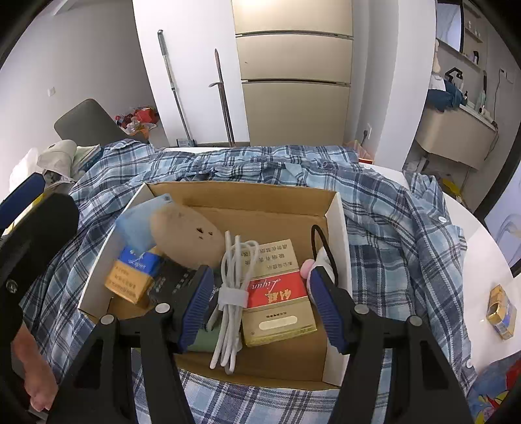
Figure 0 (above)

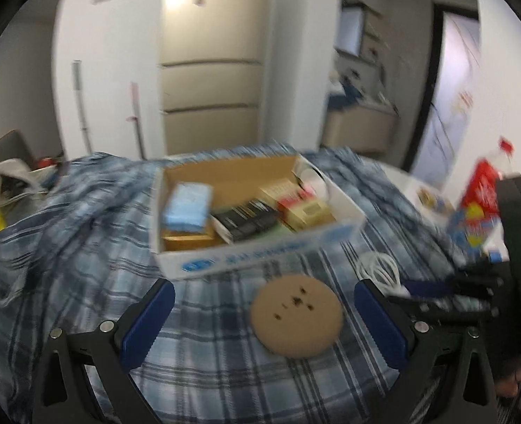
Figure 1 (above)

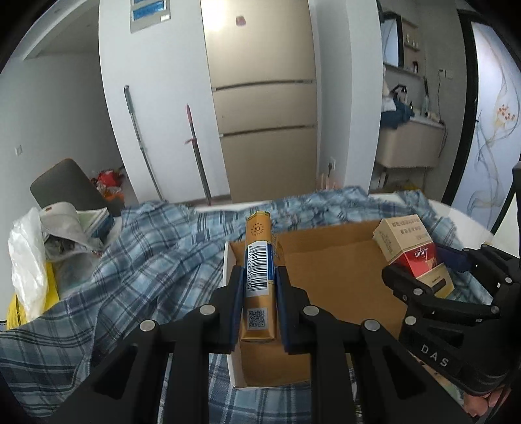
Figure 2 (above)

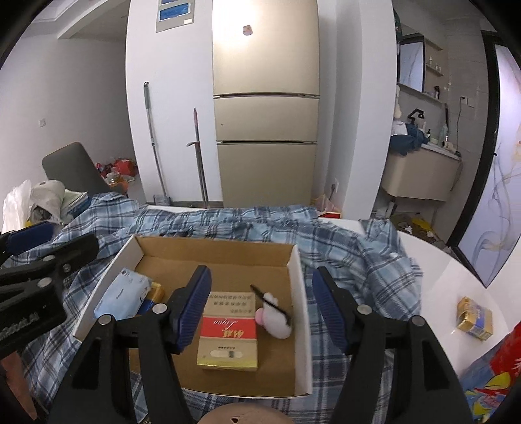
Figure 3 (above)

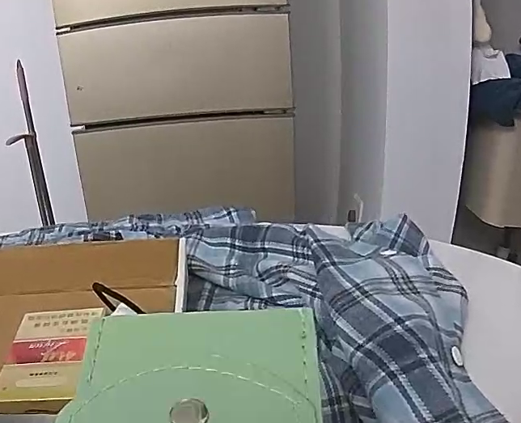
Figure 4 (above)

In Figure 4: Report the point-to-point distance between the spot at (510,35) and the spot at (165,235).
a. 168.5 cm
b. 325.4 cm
a.
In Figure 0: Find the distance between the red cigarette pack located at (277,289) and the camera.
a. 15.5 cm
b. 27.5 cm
a.
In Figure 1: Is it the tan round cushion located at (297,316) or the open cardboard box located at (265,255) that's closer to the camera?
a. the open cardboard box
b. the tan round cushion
b.
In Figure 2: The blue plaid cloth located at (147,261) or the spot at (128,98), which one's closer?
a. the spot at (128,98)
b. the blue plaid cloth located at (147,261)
b.
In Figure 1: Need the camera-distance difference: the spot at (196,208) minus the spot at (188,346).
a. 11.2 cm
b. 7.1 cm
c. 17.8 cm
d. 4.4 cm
b.
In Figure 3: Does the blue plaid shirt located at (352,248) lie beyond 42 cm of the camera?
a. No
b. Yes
a.
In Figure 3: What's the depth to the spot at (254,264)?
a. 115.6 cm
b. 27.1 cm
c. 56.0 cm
b.
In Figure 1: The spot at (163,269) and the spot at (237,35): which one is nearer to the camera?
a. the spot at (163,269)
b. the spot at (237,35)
a.
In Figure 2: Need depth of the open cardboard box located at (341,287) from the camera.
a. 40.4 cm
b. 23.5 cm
b.
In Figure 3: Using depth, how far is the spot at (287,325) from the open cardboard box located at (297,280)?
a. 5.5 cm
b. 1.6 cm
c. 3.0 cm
a.
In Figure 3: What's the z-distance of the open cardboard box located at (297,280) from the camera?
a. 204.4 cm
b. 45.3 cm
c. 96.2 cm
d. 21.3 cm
d.
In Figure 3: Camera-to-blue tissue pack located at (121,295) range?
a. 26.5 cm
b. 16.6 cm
b.
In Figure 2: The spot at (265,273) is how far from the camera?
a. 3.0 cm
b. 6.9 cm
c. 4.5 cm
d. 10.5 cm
d.
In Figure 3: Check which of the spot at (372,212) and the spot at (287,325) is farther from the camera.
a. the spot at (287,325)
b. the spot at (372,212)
b.
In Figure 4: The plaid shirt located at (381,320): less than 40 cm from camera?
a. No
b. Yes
b.
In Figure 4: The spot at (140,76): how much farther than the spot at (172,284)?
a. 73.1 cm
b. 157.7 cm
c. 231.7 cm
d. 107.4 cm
a.
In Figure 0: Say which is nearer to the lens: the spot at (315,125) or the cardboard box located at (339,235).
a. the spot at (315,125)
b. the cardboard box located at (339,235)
b.
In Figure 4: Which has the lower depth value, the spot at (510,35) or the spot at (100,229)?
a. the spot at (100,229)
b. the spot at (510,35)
a.
